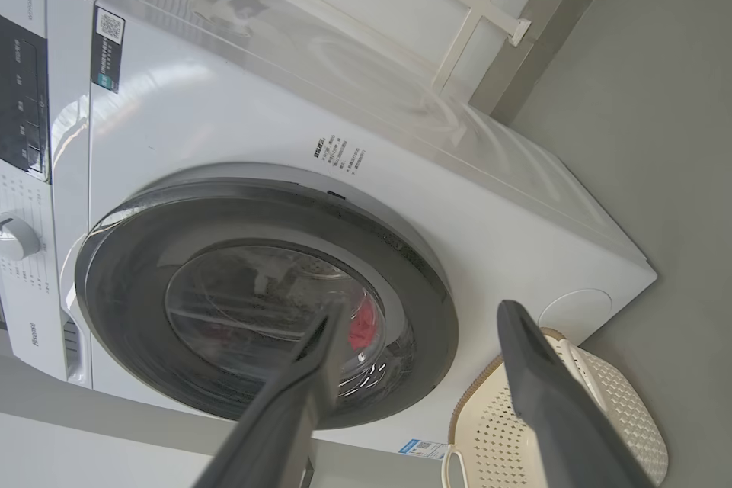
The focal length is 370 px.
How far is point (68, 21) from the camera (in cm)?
30.4
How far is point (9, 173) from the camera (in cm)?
38.8
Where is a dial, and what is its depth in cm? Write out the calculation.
Location: (12, 235)
Opposite edges: (1, 215), (22, 258)
Size in pixels = sqrt((22 - 1)^2 + (258 - 215)^2) = 48 px
Actual size: about 5.3 cm
Distance from the camera = focal length * actual size / size in pixels = 370 * 5.3 / 48 = 40.9 cm
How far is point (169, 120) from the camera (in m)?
0.36
